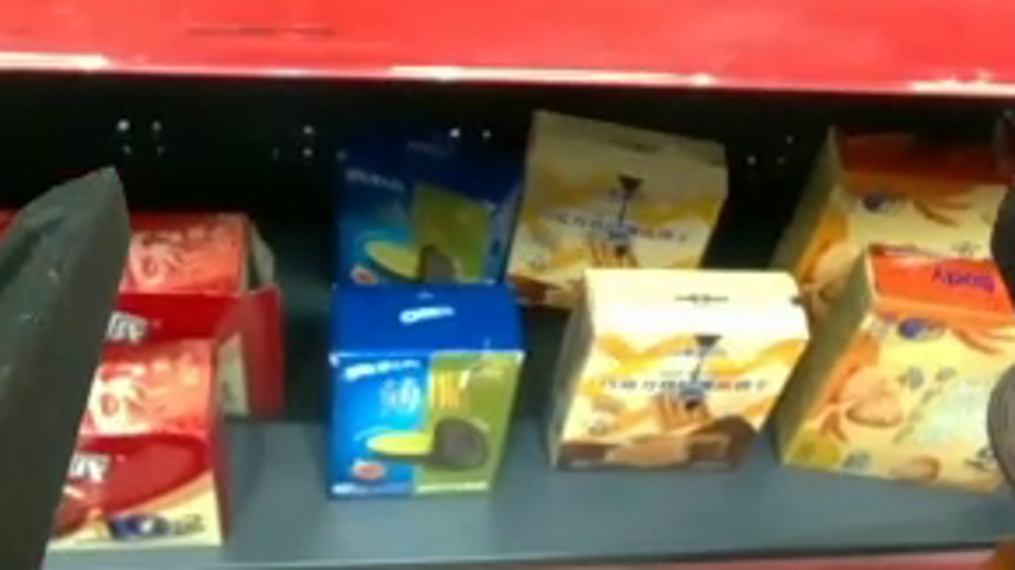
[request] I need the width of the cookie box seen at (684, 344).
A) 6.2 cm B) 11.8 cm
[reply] B)
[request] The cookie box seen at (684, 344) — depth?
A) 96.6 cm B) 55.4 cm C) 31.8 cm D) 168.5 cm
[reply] B)
